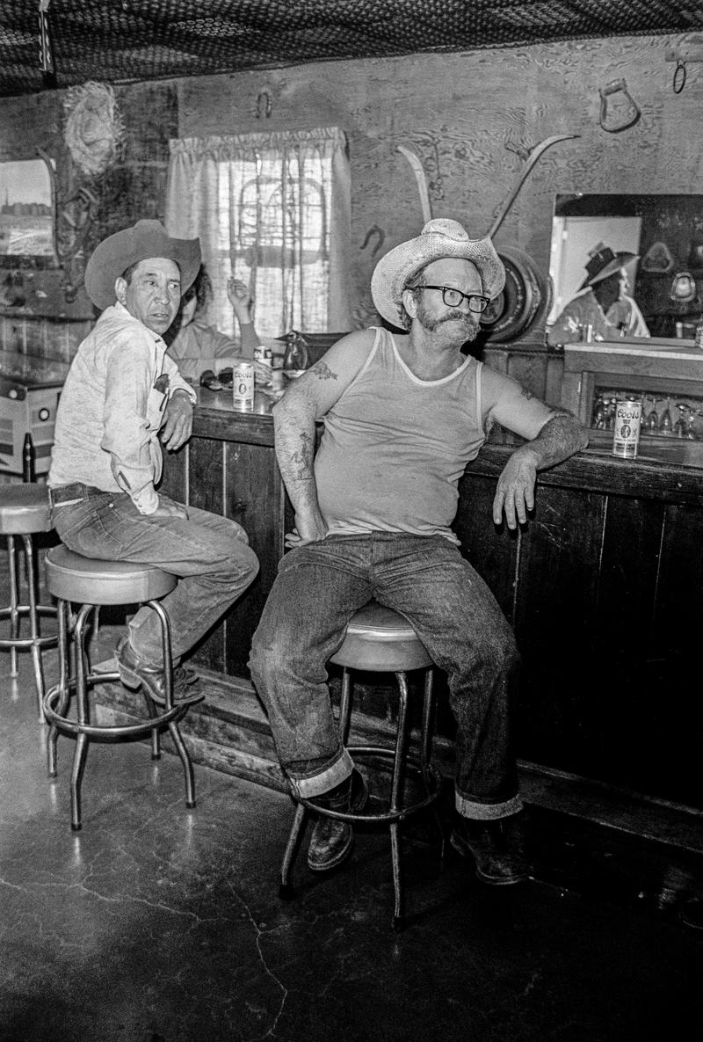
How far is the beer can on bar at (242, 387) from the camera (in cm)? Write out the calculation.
Edges: (243, 361), (243, 413)
Physical size ≈ 18.2 cm
Size in the image = 413 - 361 = 52 px
Focal length ≈ 980 px
Depth = focal length · physical size / size in the image = 980 · 18.2 / 52 = 343.0 cm
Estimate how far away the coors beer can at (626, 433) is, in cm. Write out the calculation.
Edges: (629, 399), (624, 459)
Physical size ≈ 17.4 cm
Size in the image = √((629 - 624)² + (459 - 399)²) = 60 px
Depth = focal length · physical size / size in the image = 980 · 17.4 / 60 = 284.2 cm
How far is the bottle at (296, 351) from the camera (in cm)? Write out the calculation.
Edges: (296, 331), (296, 371)
Physical size ≈ 17.9 cm
Size in the image = 371 - 331 = 40 px
Depth = focal length · physical size / size in the image = 980 · 17.9 / 40 = 438.6 cm
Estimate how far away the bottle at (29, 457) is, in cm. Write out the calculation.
Edges: (28, 432), (29, 482)
Physical size ≈ 29.9 cm
Size in the image = √((29 - 28)² + (482 - 432)²) = 50 px
Depth = focal length · physical size / size in the image = 980 · 29.9 / 50 = 586.0 cm
